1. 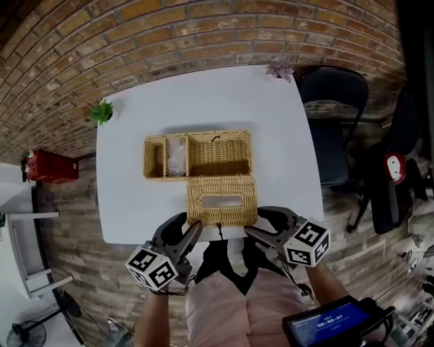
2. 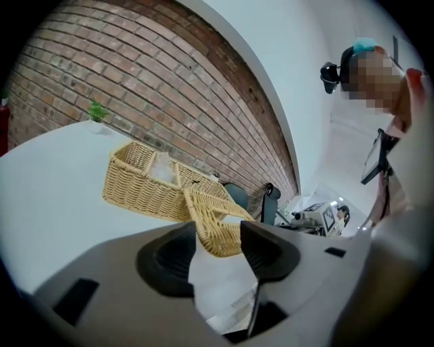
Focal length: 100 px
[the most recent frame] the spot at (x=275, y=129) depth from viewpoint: 79.7 centimeters.
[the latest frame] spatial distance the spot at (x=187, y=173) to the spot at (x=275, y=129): 87.6 centimeters.
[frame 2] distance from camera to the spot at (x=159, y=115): 40.3 centimeters.
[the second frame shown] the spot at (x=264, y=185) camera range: 118.5 centimeters.
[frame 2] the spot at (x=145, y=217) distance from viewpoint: 17.0 centimeters.
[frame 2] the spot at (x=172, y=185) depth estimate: 17.2 centimeters.
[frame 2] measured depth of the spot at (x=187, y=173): 29.8 centimeters.
